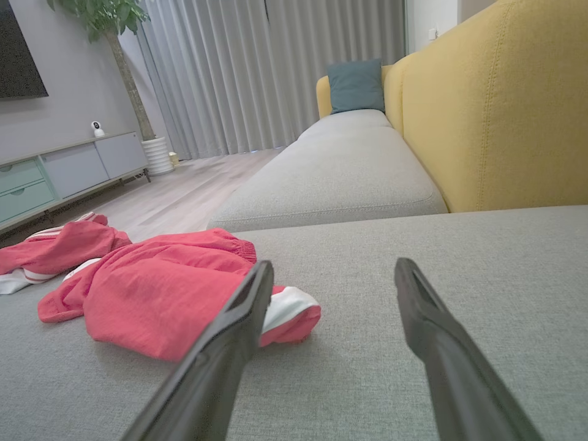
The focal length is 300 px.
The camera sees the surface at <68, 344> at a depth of 309mm.
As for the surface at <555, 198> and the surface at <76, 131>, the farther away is the surface at <76, 131>.
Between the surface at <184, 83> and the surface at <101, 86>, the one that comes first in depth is the surface at <101, 86>.
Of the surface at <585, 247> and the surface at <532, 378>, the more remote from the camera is the surface at <585, 247>.
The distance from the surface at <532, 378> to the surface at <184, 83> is 4359mm.
